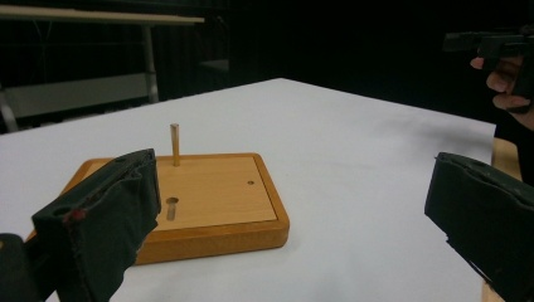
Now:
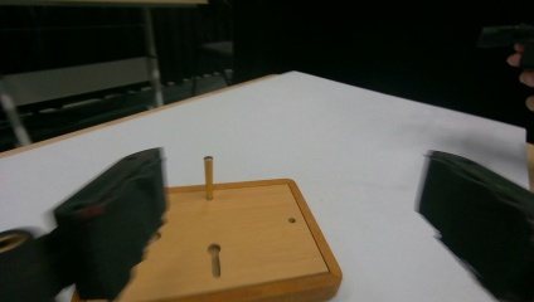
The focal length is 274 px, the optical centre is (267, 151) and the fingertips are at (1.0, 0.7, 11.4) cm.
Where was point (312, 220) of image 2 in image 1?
[270, 183]
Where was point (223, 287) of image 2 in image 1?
[175, 227]
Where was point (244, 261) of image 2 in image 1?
[199, 210]
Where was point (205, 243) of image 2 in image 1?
[165, 196]
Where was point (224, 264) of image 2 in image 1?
[179, 212]
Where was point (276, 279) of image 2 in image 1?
[226, 224]
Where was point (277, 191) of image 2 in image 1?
[241, 162]
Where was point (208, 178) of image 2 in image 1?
[175, 146]
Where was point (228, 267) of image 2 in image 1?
[183, 213]
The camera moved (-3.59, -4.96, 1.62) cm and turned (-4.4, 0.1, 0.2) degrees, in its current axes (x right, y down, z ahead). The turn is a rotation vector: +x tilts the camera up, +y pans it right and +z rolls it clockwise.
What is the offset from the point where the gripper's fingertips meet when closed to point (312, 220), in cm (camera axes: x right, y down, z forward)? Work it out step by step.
In image 1: (270, 183)
Lens distortion: small
Without the rotation = (270, 183) rotated by (4.4, -0.1, -0.2) degrees = (270, 162)
Disparity in y = 162 − 220 = -58 px
Pixels from centre = 162 − 151 = 11 px
Depth = (focal length × move down − pixels from centre × move ahead) ÷ disparity = (274 × (-4.96) − 11 × 1.62) ÷ (-58) = (-1359.04 − 17.82) ÷ (-58) = -1376.86 ÷ (-58) = 23.7 cm
Right of the camera = (x − centre x) × depth ÷ focal length = (312 − 267) × 23.7 ÷ 274 = 3.9 cm
Down from the camera = (y − centre y) × depth ÷ focal length = (220 − 151) × 23.7 ÷ 274 = 6.0 cm
Offset = (right, down, depth) − fingertips = (3.9, 6.0, 23.7) − (1.0, 0.7, 11.4) = (2.9, 5.3, 12.3) cm
Between the fingers? no
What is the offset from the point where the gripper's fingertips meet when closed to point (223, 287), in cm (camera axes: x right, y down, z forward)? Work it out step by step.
In image 1: (175, 227)
Lens distortion: small
Without the rotation = (175, 227) rotated by (4.4, -0.1, -0.2) degrees = (176, 205)
Disparity in y = 205 − 287 = -82 px
Pixels from centre = 205 − 151 = 54 px
Depth = (focal length × move down − pixels from centre × move ahead) ÷ disparity = (274 × (-4.96) − 54 × 1.62) ÷ (-82) = (-1359.04 − 87.48) ÷ (-82) = -1446.52 ÷ (-82) = 17.6 cm
Right of the camera = (x − centre x) × depth ÷ focal length = (223 − 267) × 17.6 ÷ 274 = -2.8 cm
Down from the camera = (y − centre y) × depth ÷ focal length = (287 − 151) × 17.6 ÷ 274 = 8.7 cm
Offset = (right, down, depth) − fingertips = (-2.8, 8.7, 17.6) − (1.0, 0.7, 11.4) = (-3.8, 8.0, 6.2) cm
Between the fingers? no
